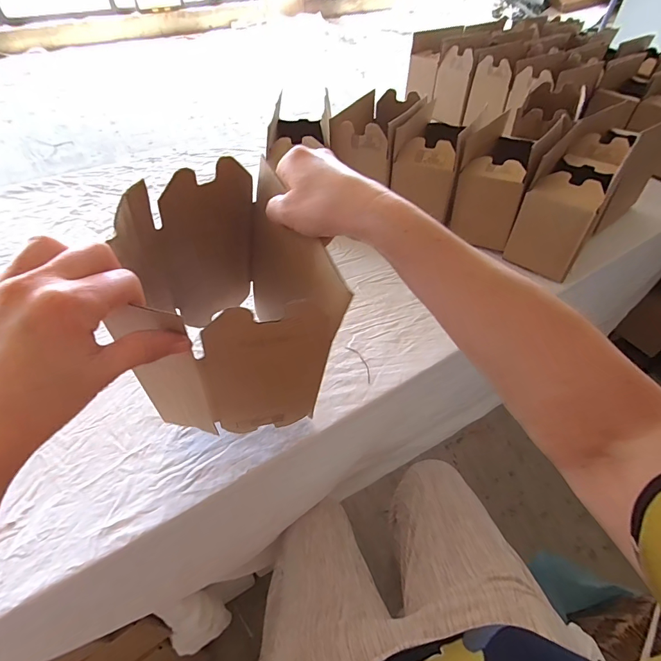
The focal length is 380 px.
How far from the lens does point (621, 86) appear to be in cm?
107.0

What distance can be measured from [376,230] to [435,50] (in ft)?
3.763

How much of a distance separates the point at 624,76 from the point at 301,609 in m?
1.452

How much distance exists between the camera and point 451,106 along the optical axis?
3.719 feet

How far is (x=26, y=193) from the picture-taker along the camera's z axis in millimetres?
797

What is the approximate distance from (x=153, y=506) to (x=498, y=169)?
0.708m

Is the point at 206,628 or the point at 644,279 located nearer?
the point at 206,628

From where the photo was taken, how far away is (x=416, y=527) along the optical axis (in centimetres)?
62.2

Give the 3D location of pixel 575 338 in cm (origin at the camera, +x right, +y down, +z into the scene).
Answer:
(16.1, 0.5, 25.0)

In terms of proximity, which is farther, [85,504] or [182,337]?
[85,504]

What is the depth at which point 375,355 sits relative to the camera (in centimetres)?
54.2

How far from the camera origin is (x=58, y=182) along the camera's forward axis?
826 mm

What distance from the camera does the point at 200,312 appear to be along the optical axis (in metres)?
0.489

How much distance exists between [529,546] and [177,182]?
1.224m

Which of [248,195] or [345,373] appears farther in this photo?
[345,373]

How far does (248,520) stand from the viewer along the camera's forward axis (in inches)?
25.57

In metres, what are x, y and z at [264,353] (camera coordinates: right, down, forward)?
(-0.051, 0.018, 0.295)

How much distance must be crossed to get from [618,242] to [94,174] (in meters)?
1.251

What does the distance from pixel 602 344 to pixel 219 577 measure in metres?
0.641

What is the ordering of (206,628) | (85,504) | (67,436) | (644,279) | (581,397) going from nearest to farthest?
(581,397), (85,504), (67,436), (206,628), (644,279)

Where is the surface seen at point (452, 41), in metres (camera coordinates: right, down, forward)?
(0.339, -0.801, 1.055)

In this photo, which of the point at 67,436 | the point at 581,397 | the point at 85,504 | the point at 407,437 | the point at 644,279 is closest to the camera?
the point at 581,397

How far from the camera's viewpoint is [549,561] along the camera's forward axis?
789 mm
